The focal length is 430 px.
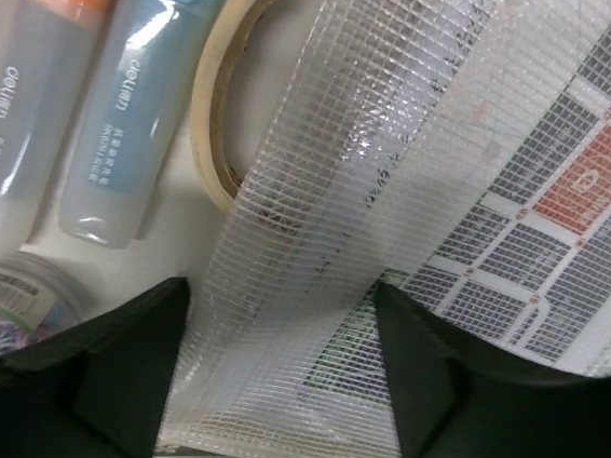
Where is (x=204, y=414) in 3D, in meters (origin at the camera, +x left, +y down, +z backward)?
(0.042, 0.077, -0.172)

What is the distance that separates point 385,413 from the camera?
0.19 m

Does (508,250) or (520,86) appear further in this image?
(508,250)

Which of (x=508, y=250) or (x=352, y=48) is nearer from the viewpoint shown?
(x=352, y=48)

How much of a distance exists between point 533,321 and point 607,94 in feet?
0.30

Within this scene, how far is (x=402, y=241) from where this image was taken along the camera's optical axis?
0.15m

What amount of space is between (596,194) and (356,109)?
0.10 m

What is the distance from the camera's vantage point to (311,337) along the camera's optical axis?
0.16 meters

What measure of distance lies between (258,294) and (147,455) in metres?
0.06

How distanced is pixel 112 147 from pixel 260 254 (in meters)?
0.05

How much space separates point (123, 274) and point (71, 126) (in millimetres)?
51

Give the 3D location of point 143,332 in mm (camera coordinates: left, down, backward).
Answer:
(41, 26, -105)

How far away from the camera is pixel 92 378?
0.08 metres

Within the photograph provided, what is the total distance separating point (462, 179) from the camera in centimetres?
14.6

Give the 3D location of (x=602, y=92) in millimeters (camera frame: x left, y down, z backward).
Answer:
(-98, -45, -142)

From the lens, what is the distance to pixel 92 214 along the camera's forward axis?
5.11 inches

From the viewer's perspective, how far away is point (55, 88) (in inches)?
4.47

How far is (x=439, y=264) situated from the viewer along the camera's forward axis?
16.2 centimetres

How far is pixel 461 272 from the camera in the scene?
0.545 ft

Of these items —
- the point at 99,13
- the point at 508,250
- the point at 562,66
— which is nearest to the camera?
the point at 99,13

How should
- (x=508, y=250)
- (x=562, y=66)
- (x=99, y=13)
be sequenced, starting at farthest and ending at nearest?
(x=508, y=250) → (x=562, y=66) → (x=99, y=13)

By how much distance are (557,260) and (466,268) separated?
0.04 metres

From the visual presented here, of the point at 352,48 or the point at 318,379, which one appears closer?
the point at 352,48
